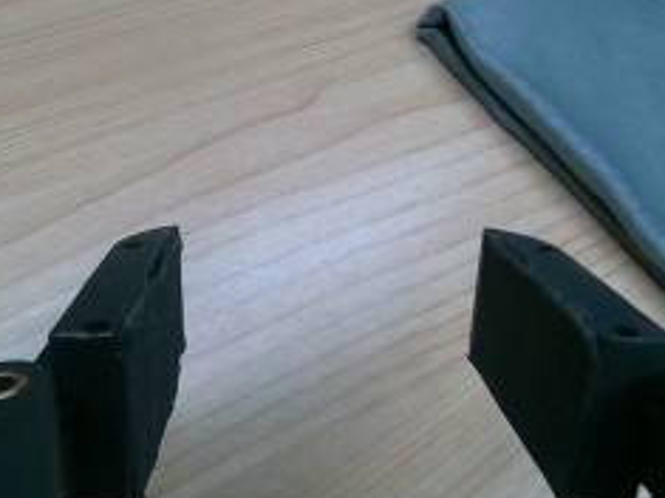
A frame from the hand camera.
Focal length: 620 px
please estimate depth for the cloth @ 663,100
It's about 8.2 inches away.

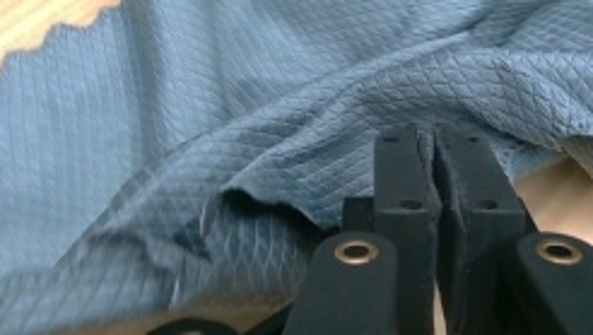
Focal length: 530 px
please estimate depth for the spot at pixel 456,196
It's about 3.0 inches away.

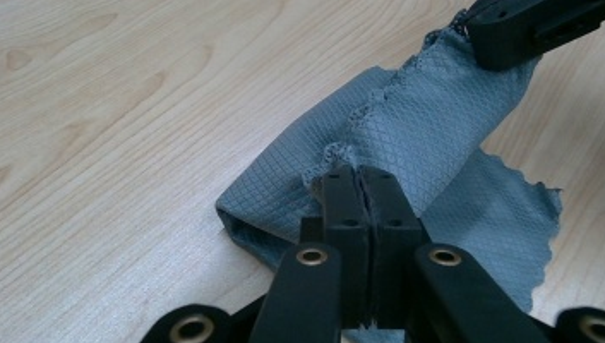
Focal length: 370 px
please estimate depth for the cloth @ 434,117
It's about 4.7 inches away.

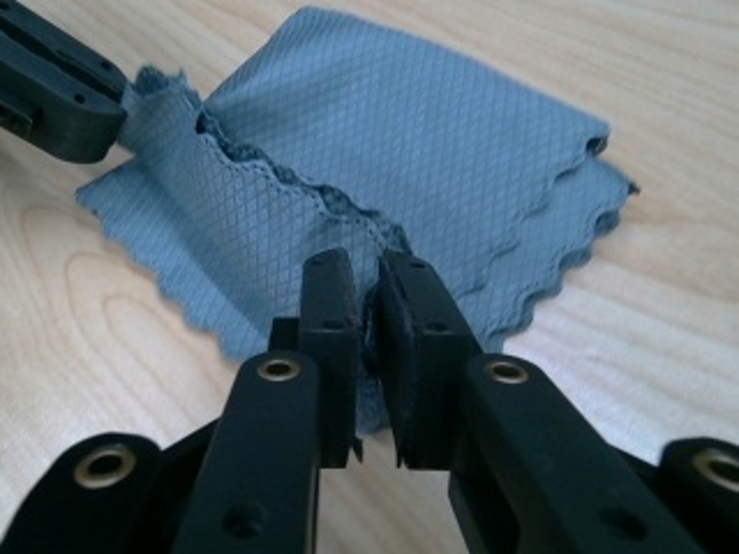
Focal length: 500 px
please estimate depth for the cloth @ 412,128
It's about 5.7 inches away.

